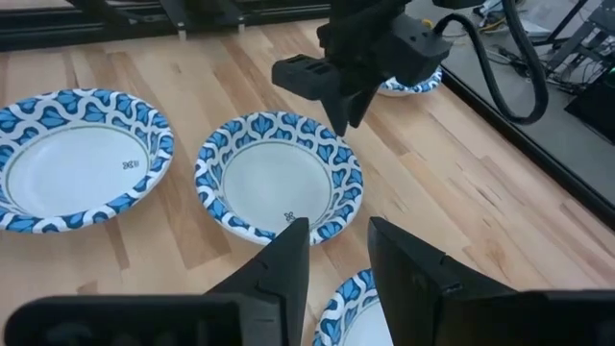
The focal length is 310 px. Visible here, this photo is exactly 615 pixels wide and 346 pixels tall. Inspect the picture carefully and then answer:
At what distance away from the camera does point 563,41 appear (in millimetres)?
2790

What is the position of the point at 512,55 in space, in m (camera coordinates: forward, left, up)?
(2.859, -1.897, 1.106)

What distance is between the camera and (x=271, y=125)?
39.7 cm

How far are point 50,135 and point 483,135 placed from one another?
24.02 inches

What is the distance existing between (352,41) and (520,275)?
1.086 feet

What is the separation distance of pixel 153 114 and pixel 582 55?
3525mm

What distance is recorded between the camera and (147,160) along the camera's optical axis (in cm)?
35.7

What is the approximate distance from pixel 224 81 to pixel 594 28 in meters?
3.202

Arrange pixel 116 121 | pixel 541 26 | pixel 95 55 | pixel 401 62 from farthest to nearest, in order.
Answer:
pixel 541 26
pixel 95 55
pixel 116 121
pixel 401 62

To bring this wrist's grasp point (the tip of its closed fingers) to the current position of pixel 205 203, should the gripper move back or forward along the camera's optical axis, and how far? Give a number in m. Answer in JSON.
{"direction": "forward", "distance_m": 0.187}

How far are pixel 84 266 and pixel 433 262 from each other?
12.62 inches

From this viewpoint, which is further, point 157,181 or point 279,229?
point 279,229

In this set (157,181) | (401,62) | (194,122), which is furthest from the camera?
(194,122)

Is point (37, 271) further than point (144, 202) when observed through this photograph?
No

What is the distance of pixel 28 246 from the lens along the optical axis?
0.927 feet

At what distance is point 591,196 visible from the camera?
18.05 inches

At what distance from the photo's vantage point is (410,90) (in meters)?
0.506

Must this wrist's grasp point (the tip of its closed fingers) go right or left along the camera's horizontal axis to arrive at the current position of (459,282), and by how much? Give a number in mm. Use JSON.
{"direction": "right", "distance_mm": 20}

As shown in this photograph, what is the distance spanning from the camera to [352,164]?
0.367 metres

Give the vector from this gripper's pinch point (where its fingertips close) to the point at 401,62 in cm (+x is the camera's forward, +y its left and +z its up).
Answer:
(16.2, -7.1, 11.6)

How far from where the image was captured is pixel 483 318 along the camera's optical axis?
0.153 ft

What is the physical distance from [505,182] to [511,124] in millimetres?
132

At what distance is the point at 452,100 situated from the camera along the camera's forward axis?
56.9 cm

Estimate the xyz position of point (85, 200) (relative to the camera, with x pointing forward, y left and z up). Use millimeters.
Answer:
(317, 230, -27)

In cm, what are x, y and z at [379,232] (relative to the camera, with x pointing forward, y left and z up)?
(9.2, -2.1, -1.7)

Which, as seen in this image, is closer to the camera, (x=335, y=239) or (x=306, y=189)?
(x=335, y=239)

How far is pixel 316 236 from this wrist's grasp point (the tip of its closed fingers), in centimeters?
19.0
